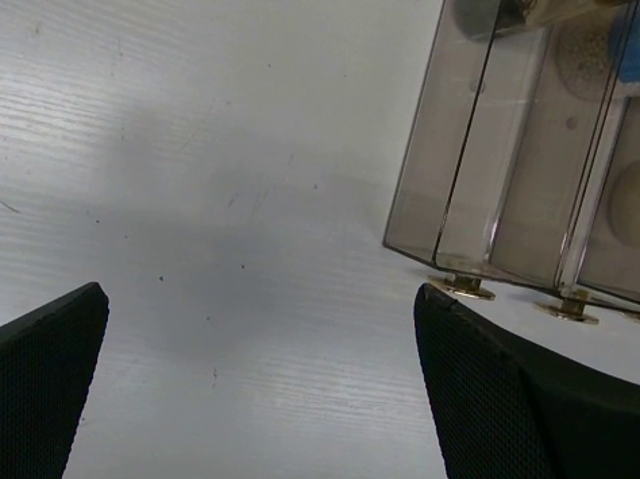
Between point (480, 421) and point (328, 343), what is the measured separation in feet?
0.78

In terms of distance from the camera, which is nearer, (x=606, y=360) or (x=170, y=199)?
(x=170, y=199)

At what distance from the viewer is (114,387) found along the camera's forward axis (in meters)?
0.29

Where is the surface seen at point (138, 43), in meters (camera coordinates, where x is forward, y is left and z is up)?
(0.265, 0.094, 0.101)

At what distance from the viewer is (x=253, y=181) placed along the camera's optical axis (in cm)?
29.9

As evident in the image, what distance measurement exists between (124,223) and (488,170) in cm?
22.8

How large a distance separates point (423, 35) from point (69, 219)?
0.23 meters

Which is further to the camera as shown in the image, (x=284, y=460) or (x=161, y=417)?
(x=284, y=460)

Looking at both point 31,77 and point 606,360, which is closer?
point 31,77

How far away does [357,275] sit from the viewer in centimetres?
33.2

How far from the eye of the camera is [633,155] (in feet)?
1.28

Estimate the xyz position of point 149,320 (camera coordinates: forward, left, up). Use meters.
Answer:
(0.291, 0.096, -0.045)

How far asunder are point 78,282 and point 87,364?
0.16 m

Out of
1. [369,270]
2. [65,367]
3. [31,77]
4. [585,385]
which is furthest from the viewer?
[369,270]

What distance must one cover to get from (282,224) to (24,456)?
8.63 inches

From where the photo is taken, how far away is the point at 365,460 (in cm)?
35.8

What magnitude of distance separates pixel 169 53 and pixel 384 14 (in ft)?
0.41

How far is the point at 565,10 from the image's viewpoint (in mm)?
270

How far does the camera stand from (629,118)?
1.263 ft

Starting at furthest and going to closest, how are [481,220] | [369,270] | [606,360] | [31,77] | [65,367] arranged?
[606,360] > [481,220] > [369,270] > [31,77] > [65,367]

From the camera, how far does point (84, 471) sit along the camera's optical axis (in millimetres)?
293

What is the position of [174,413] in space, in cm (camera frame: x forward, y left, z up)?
(30.6, 8.5, -10.2)

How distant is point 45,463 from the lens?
10.8 cm
